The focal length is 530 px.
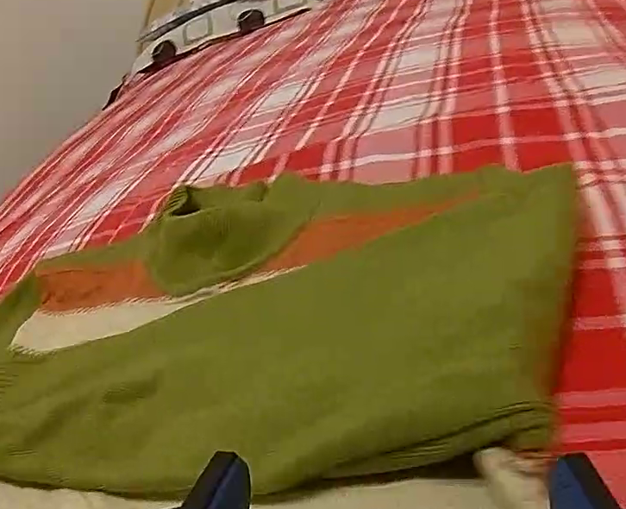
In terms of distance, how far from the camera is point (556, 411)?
15.6 cm

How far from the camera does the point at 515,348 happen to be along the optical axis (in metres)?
0.17

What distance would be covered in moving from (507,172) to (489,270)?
10.2 cm

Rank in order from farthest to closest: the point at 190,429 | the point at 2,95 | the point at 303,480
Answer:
1. the point at 2,95
2. the point at 190,429
3. the point at 303,480

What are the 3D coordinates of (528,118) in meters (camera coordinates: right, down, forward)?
(0.144, -0.097, 0.337)

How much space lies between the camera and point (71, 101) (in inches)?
81.04

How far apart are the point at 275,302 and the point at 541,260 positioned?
0.12 m

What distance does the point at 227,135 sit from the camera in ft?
1.85

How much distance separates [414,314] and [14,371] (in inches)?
11.00

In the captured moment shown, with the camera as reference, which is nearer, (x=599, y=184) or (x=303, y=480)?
(x=303, y=480)

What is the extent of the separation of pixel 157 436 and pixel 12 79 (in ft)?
7.21

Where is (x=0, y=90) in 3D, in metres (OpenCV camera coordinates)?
(-1.276, -0.688, 1.807)

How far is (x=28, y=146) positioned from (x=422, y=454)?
2219 millimetres

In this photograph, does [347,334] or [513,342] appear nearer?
[513,342]

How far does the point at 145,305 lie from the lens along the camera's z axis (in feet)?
1.06

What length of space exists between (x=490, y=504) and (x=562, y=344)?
7.6 centimetres

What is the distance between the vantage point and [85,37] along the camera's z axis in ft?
6.16

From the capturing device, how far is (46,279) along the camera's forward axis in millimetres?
392

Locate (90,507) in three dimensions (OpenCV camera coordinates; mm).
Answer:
(-98, 101, 192)

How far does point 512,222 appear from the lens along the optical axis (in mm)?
222

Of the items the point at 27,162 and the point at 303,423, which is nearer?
the point at 303,423

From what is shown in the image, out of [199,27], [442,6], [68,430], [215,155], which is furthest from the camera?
[199,27]

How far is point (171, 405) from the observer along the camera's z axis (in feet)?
0.72
